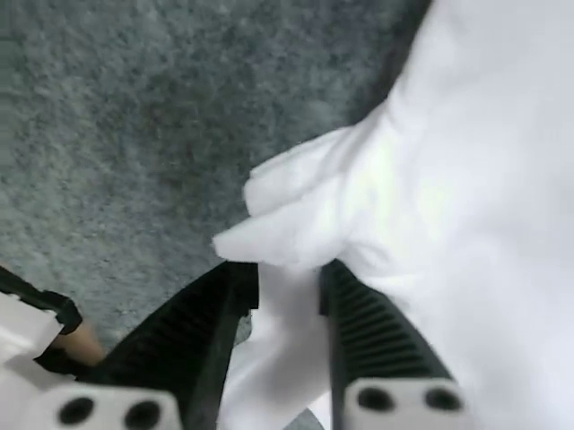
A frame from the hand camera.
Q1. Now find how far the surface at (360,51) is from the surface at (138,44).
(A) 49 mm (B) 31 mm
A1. A

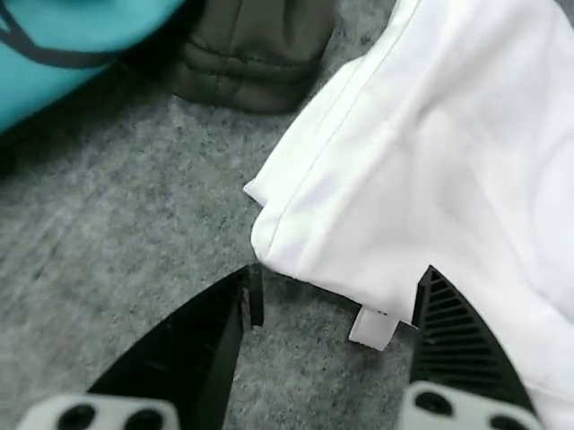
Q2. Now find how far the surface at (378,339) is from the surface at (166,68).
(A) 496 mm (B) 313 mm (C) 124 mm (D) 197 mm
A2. C

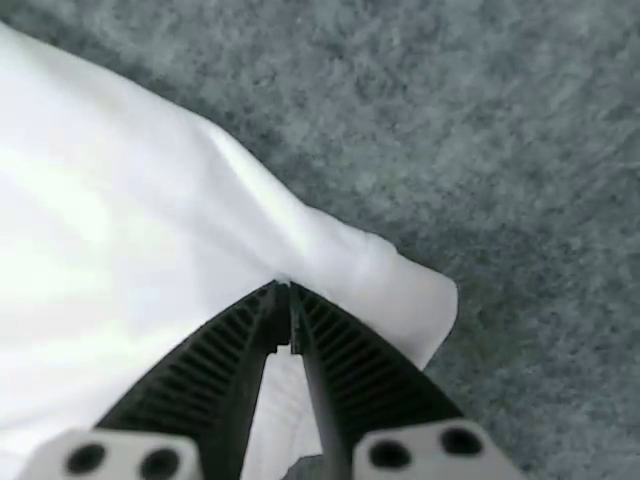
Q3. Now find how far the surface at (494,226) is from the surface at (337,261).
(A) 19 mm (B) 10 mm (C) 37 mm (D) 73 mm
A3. C

